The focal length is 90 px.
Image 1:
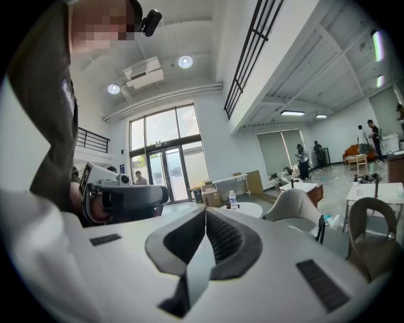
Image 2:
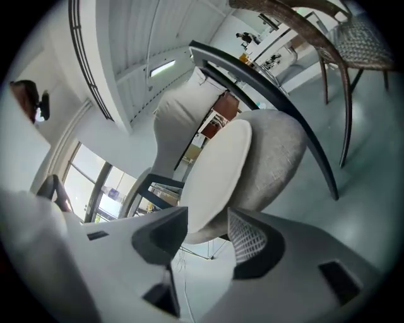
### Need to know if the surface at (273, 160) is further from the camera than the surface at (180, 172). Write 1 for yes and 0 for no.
0

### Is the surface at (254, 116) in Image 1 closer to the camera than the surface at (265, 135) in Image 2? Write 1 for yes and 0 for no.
0

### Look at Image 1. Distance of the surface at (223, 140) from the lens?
3.65 m

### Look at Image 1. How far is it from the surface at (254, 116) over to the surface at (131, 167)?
5.49 m

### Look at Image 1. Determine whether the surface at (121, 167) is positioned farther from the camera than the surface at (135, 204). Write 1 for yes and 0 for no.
1

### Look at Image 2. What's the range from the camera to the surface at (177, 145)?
0.49 m

